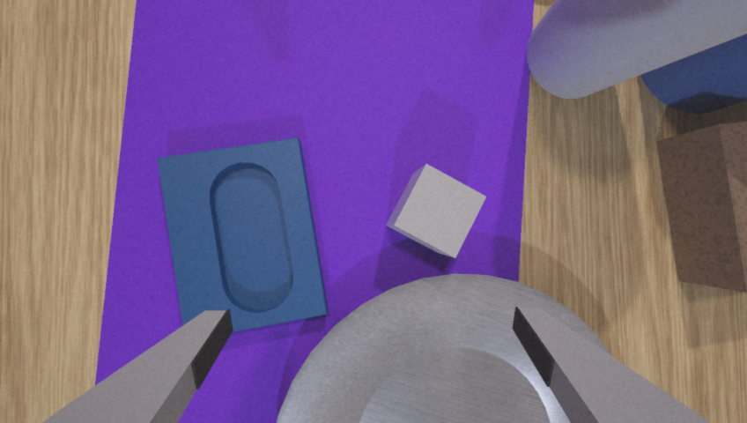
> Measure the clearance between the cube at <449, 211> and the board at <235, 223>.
3.7 cm
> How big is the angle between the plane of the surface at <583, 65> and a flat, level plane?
84°
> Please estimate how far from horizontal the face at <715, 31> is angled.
84°
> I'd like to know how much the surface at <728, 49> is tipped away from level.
90°
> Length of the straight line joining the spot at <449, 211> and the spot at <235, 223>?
10.6 cm
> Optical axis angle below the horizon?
85°
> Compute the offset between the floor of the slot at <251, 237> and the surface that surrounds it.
0.7 cm
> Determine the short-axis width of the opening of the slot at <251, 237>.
3.4 cm
